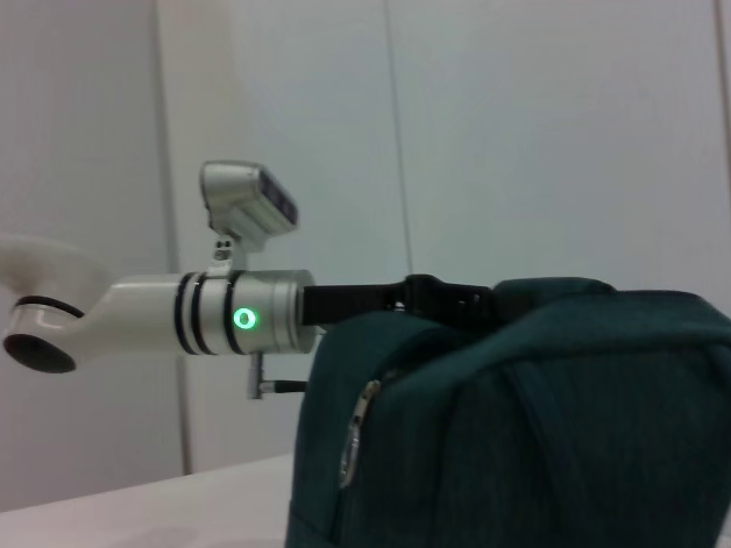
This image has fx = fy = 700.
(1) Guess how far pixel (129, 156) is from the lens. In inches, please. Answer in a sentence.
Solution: The camera is separated from pixel (129, 156) by 55 in.
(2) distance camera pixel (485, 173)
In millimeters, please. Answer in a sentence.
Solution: Pixel (485, 173) is at a depth of 694 mm.
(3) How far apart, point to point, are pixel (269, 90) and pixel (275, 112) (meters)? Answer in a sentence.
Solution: The vector from pixel (269, 90) to pixel (275, 112) has a length of 0.03 m.
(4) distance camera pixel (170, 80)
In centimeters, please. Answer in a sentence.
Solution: Pixel (170, 80) lies at roughly 136 cm from the camera.
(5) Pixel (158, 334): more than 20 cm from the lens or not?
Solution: yes
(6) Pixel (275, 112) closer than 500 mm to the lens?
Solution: no
